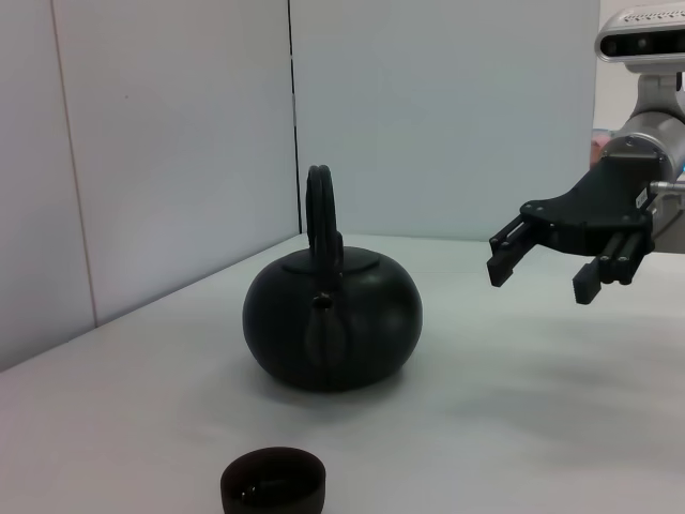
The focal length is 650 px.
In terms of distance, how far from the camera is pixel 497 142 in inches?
33.04

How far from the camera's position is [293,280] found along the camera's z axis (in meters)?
0.444

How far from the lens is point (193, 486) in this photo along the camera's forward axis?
36.2 cm

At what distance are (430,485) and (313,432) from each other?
3.51 inches

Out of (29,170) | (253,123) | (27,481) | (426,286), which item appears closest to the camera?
(27,481)

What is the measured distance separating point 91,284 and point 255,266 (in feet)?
0.773

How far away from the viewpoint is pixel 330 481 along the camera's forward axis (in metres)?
0.359

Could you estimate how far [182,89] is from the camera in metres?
0.716

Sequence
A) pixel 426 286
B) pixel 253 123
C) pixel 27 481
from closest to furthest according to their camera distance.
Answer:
1. pixel 27 481
2. pixel 426 286
3. pixel 253 123

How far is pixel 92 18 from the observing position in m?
0.595

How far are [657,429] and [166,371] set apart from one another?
34.9 cm

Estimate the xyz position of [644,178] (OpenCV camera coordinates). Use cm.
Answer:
(19.2, -5.0, 40.8)

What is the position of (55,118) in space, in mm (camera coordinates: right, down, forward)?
(-242, -122, 570)

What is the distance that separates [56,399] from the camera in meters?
0.477

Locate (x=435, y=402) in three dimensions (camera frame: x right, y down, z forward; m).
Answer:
(0.067, 0.097, 0.441)

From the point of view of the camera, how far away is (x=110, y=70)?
0.620 meters

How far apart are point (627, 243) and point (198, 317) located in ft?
1.331

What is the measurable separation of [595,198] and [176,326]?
0.389 meters

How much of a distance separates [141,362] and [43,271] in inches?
5.03

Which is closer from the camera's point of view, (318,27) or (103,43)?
(103,43)

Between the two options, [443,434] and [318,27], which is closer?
[443,434]

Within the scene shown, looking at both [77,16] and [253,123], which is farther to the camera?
[253,123]

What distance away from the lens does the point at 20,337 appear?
562mm
